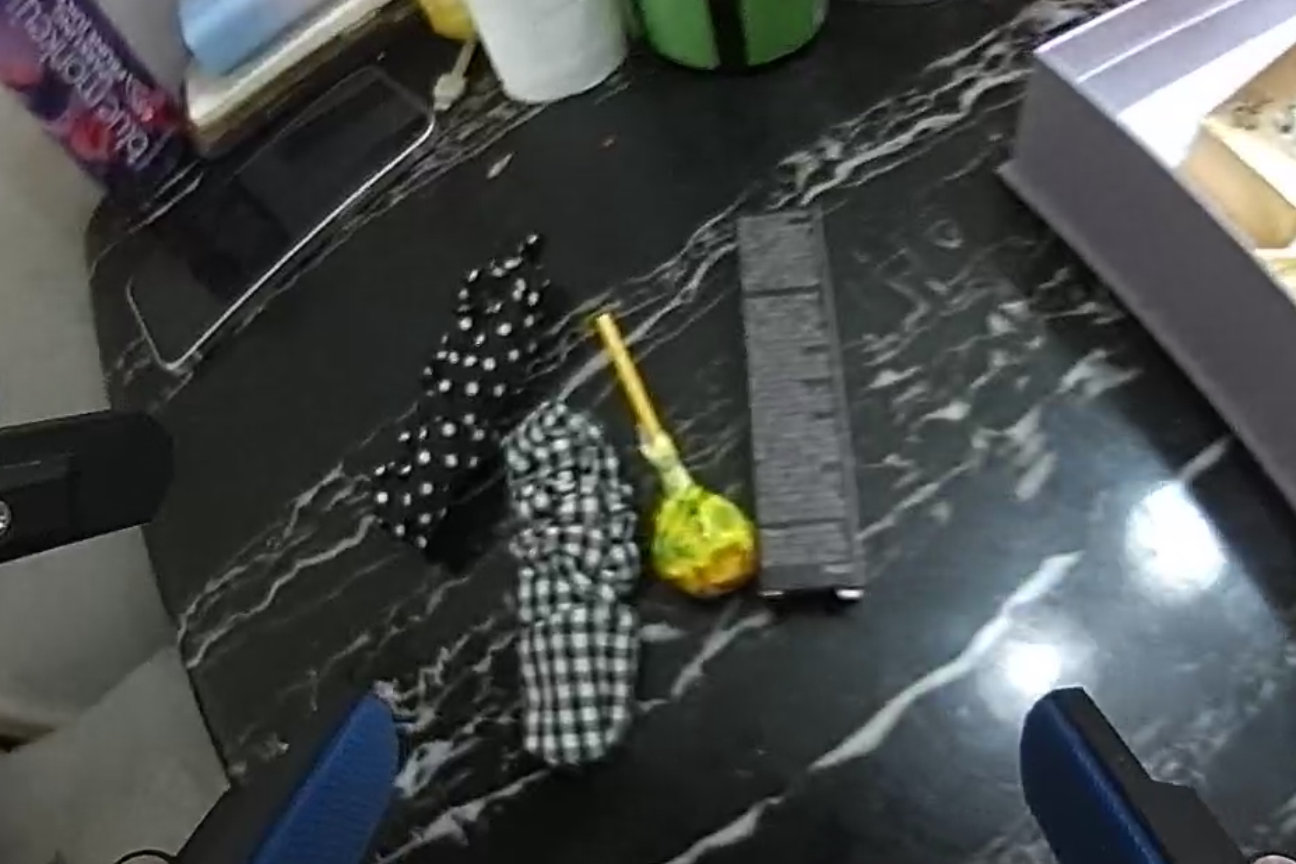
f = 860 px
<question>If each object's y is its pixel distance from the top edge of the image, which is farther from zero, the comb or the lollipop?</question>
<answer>The lollipop.</answer>
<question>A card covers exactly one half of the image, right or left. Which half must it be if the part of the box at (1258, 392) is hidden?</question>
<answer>Right.</answer>
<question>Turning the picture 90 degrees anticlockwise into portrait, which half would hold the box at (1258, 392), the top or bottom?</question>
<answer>Top.</answer>
